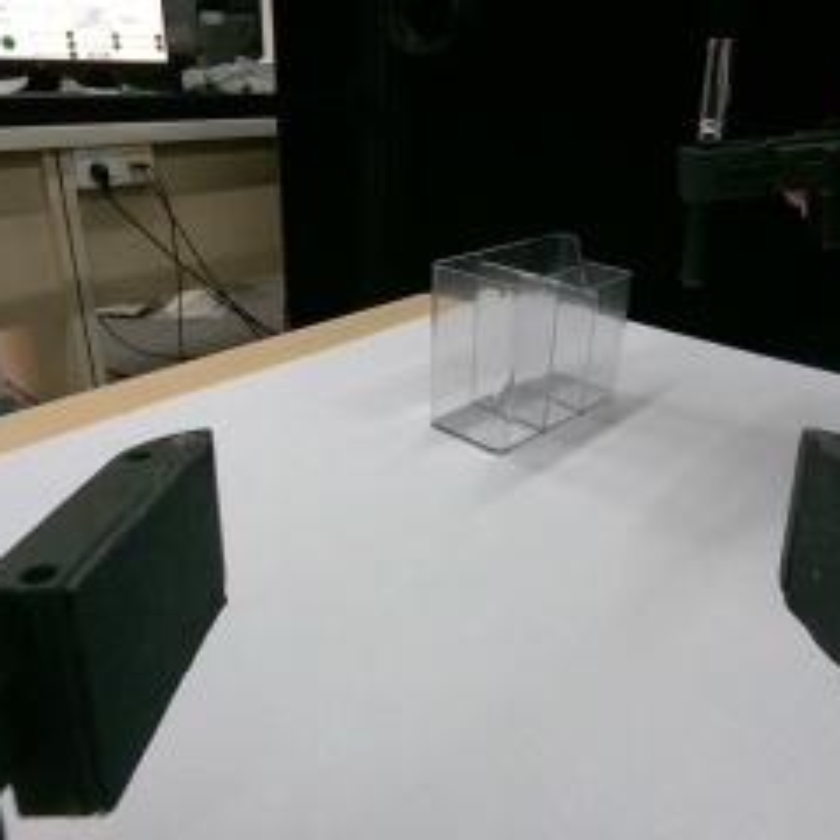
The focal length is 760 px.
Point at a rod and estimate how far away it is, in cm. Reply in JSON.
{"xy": [715, 89], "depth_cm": 36.2}
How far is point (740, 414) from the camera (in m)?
0.503
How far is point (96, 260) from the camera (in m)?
1.618
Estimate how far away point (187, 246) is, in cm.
172.8
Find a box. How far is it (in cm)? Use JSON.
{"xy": [530, 344], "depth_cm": 42.7}
